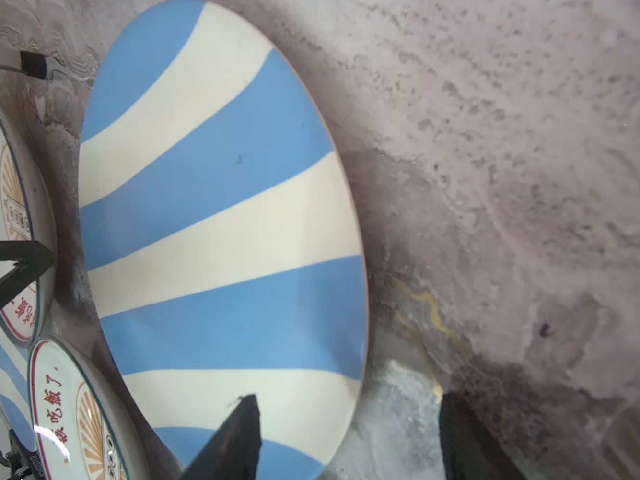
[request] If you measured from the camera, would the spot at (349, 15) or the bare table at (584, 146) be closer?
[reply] the bare table at (584, 146)
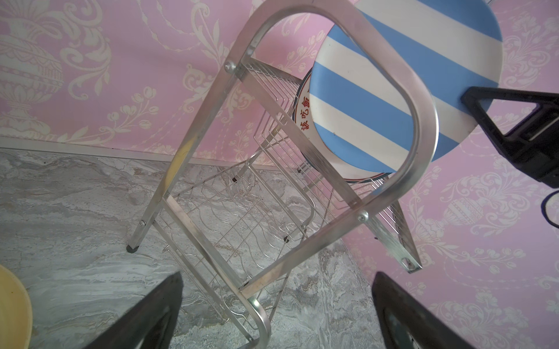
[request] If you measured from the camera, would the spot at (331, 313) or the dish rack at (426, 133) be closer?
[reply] the dish rack at (426, 133)
